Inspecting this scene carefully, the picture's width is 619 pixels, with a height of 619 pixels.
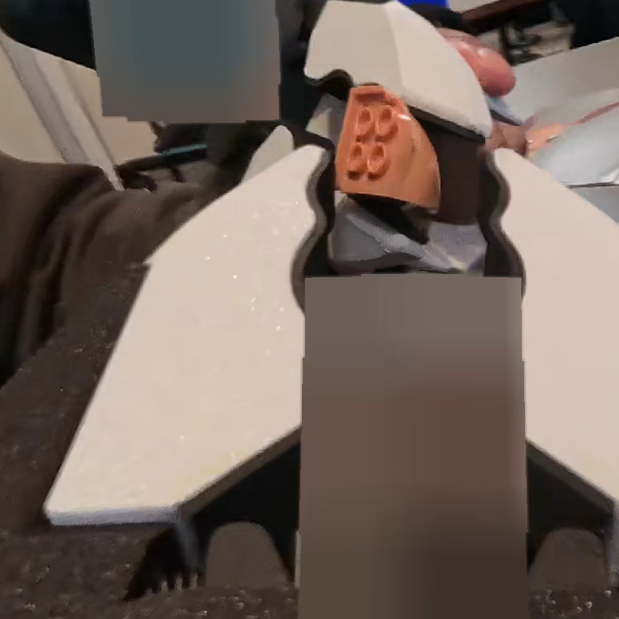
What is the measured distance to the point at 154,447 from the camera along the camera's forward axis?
75mm

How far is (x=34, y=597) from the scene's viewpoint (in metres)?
0.07

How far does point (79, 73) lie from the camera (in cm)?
362.9

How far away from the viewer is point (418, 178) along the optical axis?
13.0cm

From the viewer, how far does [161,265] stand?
0.10 m

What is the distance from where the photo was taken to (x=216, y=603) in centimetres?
5.9
